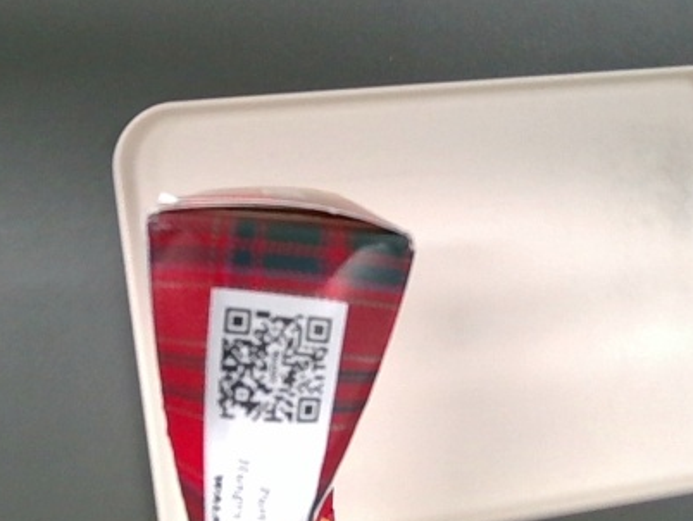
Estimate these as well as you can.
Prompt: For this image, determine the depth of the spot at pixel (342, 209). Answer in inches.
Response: Maybe 3.6 in.

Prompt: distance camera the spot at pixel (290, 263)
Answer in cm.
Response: About 8.9 cm from the camera.

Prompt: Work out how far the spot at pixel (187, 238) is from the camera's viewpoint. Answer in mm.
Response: Looks like 89 mm.

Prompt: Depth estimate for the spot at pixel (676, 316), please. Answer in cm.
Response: It's about 43.4 cm away.

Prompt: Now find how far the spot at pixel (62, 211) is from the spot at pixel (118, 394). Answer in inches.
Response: I'd say 4.2 in.

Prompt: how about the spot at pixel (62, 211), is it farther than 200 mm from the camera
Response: Yes

